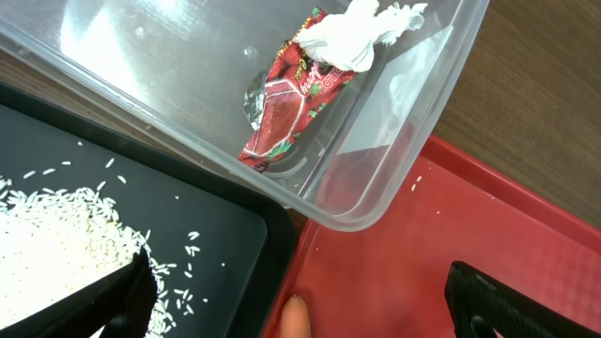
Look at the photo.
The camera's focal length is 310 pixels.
lateral correction for the red tray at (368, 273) = Right: 2 in.
forward gap from the gripper tips along the approach axis to the red tray = 4 in.
